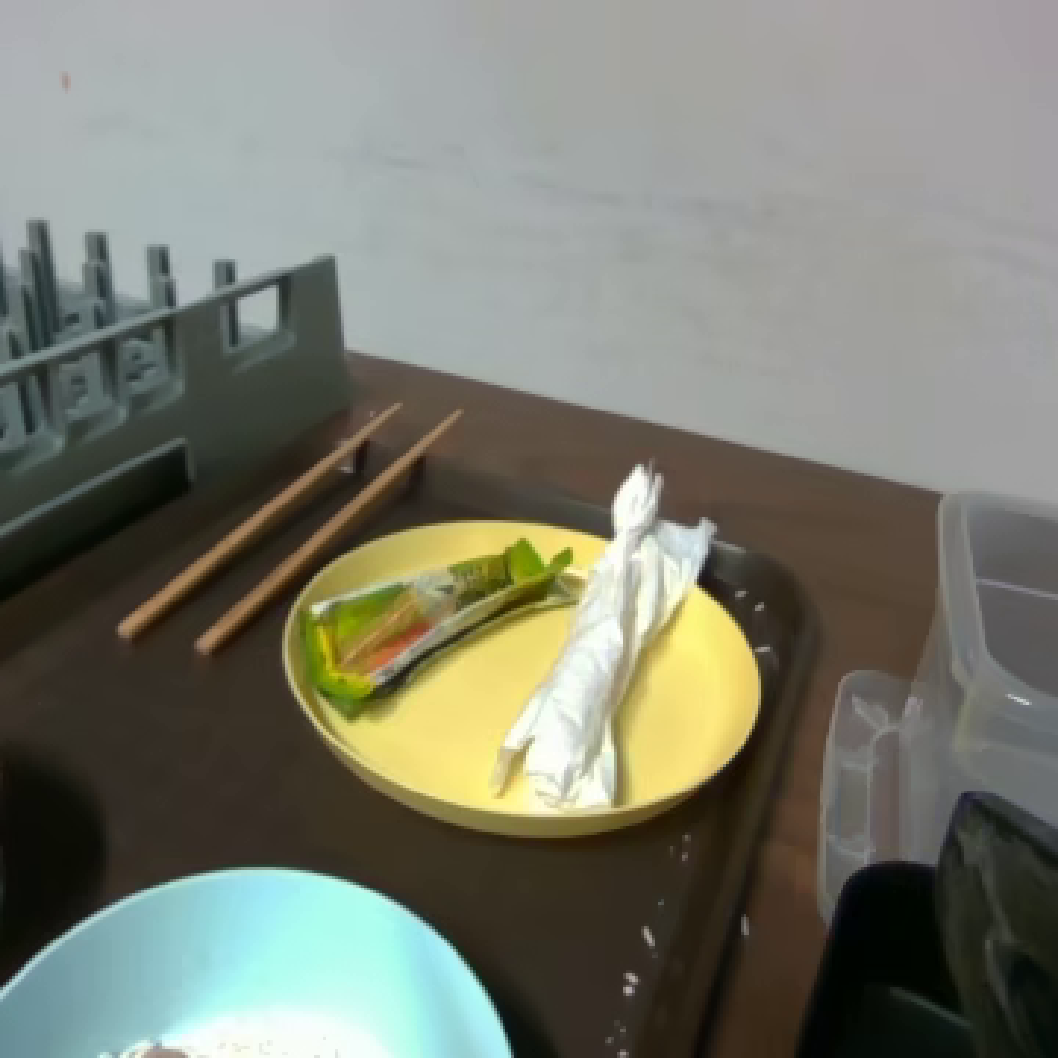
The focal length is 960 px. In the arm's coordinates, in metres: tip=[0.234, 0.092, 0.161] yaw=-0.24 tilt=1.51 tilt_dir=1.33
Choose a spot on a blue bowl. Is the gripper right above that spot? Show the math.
Blue bowl: at (263, 971)
Spot straight below the gripper: below the picture
Offset right in the picture ≈ -0.046 m
Offset up in the picture ≈ 0.091 m
Picture right, in the arm's axes = (cos(yaw), sin(yaw)) = (cos(-0.24), sin(-0.24)) = (0.971, -0.238)
Picture up, in the arm's axes = (-sin(yaw), cos(yaw)) = (0.238, 0.971)
Move = offset right × picture right + offset up × picture up = -0.046 × (0.971, -0.238) + 0.091 × (0.238, 0.971) = (-0.023, 0.099) m
Target = tip + move = (0.234, 0.092) + (-0.023, 0.099) = (0.211, 0.191) m
Distance to move = √((-0.023)² + 0.099²) = 0.102 m
Lined up (within 0.02 m)? 0.102 ≥ 0.02, so no
